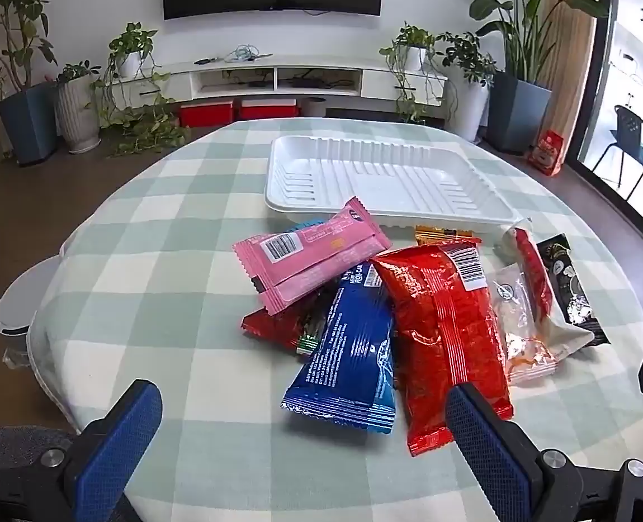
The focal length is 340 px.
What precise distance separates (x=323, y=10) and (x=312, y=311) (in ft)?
7.325

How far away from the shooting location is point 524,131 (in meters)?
1.961

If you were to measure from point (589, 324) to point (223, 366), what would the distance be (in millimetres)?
295

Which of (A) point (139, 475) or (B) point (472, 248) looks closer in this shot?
(A) point (139, 475)

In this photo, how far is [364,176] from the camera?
447 millimetres

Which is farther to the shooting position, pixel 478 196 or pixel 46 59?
pixel 46 59

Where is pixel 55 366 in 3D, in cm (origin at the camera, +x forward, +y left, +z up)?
(19.8, 20.4, -7.8)

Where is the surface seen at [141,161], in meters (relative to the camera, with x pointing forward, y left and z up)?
(1.615, 0.945, 0.545)

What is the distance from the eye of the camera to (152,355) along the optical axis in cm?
21.6

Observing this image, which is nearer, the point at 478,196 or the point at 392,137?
the point at 478,196

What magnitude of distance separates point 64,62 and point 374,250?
256.3 centimetres

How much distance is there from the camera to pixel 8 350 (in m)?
0.375

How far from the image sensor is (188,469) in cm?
15.8

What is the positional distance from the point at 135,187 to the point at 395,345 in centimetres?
38.2

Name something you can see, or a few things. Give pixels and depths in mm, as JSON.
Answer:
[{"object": "counter", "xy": [178, 275], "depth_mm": 281}, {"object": "white tray", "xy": [381, 180], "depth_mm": 443}]

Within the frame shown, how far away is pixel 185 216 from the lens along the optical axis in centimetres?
35.3

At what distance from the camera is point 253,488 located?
15.5cm

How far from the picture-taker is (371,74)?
1.795 m
